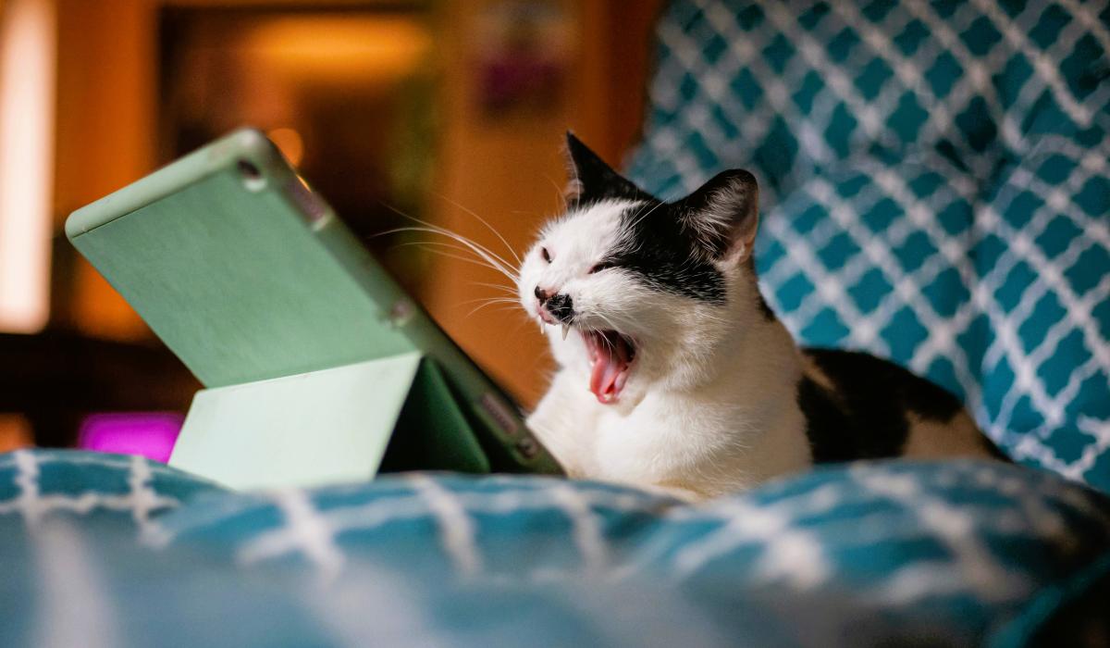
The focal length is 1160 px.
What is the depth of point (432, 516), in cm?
41.6
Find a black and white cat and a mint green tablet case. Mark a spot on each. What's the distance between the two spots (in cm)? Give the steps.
Black and white cat: pixel (700, 352), depth ≈ 65.1 cm
Mint green tablet case: pixel (292, 330), depth ≈ 54.9 cm
Offset in the image plane ≈ 20.7 cm
Depth offset = 65.1 - 54.9 = 10.2 cm
Distance = √(offset in the image plane² + depth offset²) = √(20.7² + 10.2²) = 23.1 cm
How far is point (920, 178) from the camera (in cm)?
90.8
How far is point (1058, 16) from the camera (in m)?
0.885
